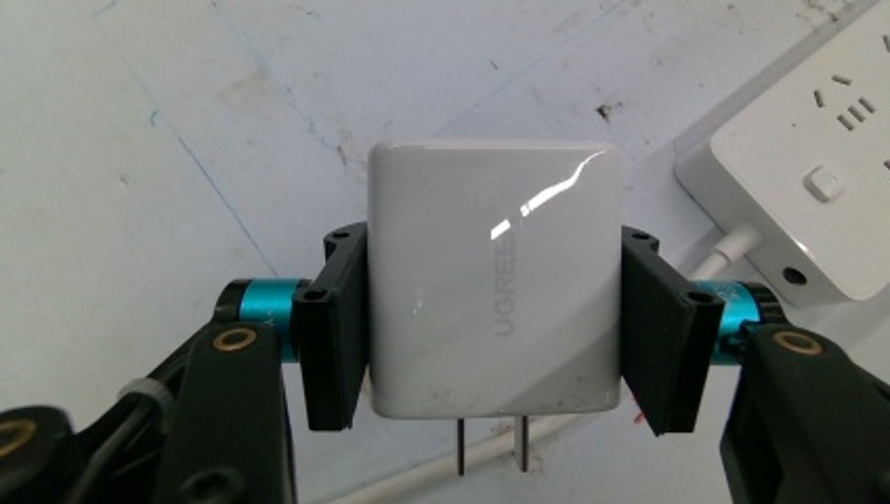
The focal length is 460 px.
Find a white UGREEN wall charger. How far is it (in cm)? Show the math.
Position in the image: (496, 213)
Edge pixels: (370, 279), (618, 279)
Apparent size = 618 - 370 = 248 px
Real size ≈ 4.8 cm
Depth = focal length * real size / apparent size = 460 * 4.8 / 248 = 8.9 cm
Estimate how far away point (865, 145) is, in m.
0.186
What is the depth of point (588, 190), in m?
0.089
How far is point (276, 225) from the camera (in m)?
0.210
